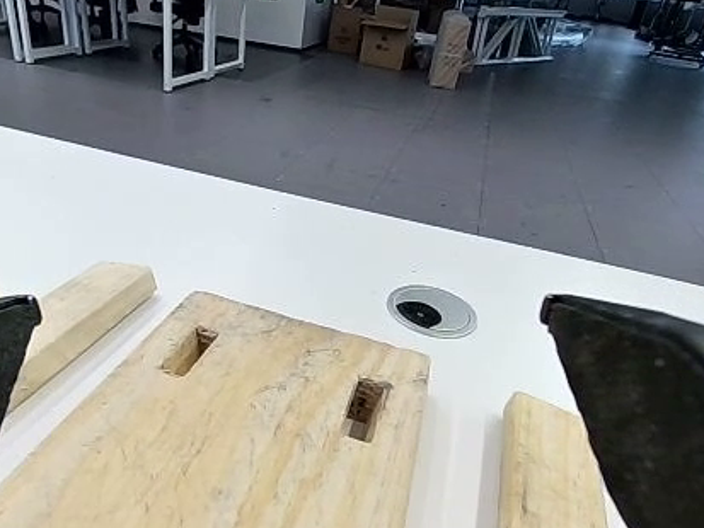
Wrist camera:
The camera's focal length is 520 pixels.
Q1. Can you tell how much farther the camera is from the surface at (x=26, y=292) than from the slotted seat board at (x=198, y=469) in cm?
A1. The surface at (x=26, y=292) is more remote from the camera than the slotted seat board at (x=198, y=469) by 11.3 cm.

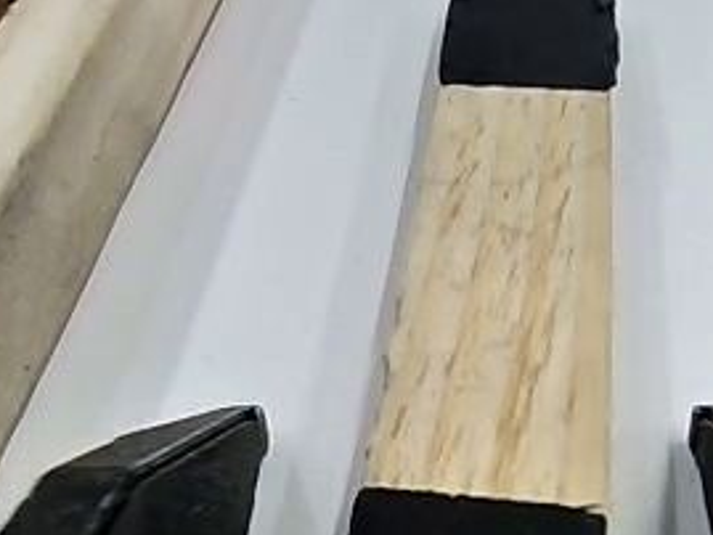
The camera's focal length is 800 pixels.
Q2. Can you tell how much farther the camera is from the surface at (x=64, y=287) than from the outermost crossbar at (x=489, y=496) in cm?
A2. The surface at (x=64, y=287) is more remote from the camera than the outermost crossbar at (x=489, y=496) by 4.2 cm.

